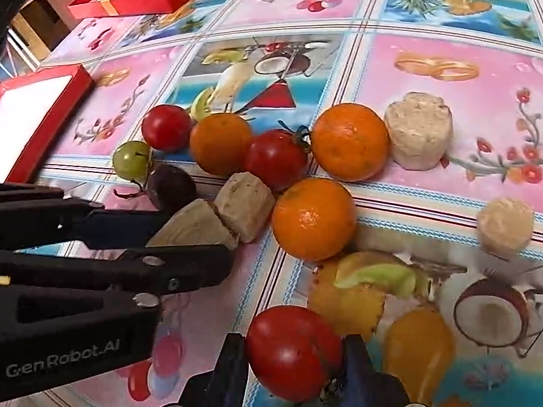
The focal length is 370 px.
Query: Is the red tomato at (293, 349) under 0.02 meters wide?
Result: No.
Query: Imagine sliding the red tomato at (293, 349) to where the orange at (316, 215) is: how far left/right, up/down and forward/back does it go, by the camera's axes? A rough figure will do.
Result: 0.01 meters to the right, 0.04 meters up, 0.03 meters forward.
Query: Which is it for the green fruit at (131, 158) to reach the red tomato at (293, 349): farther from the camera, or closer to it?
Result: Closer.
